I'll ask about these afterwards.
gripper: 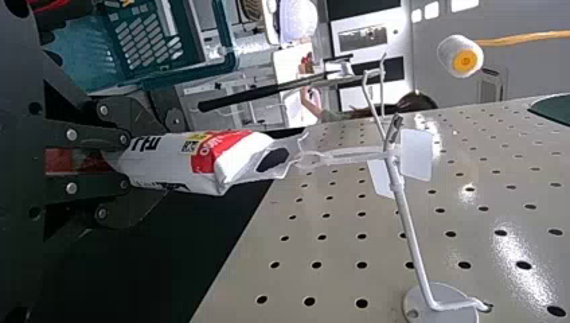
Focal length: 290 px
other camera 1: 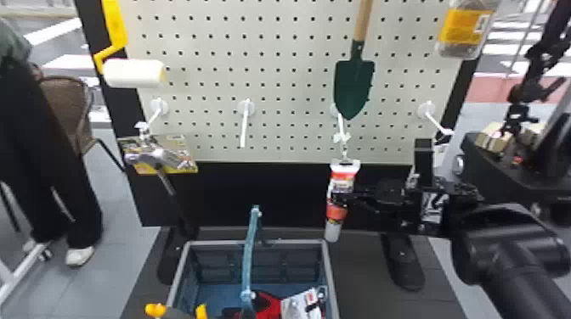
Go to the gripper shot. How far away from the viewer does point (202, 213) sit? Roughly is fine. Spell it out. Twenty-nine centimetres
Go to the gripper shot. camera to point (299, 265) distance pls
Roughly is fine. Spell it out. Twenty centimetres
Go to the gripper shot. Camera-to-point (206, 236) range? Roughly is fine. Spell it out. Twenty-five centimetres
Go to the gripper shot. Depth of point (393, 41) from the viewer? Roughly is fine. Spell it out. Six hundred eighty-six centimetres
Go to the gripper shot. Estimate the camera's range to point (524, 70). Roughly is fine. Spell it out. Two hundred eighty centimetres
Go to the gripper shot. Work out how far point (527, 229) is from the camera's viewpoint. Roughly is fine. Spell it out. Eighteen centimetres
